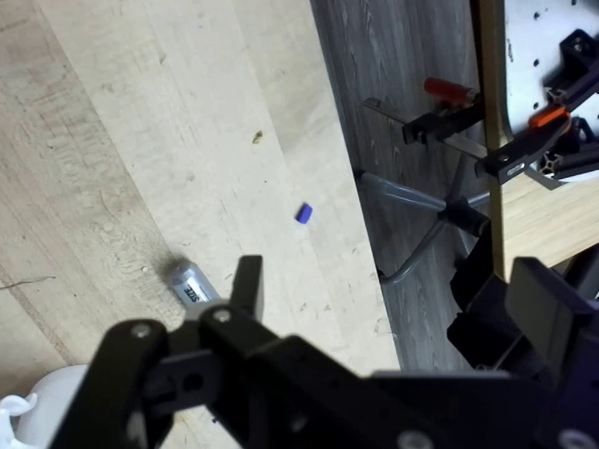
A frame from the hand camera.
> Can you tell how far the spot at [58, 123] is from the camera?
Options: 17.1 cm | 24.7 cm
24.7 cm
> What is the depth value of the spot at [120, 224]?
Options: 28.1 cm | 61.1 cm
28.1 cm
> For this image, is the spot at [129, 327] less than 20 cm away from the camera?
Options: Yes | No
Yes
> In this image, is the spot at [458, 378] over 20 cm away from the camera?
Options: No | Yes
No
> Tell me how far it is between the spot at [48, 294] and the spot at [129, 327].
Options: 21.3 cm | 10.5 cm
21.3 cm
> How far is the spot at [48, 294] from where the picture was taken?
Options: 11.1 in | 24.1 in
11.1 in
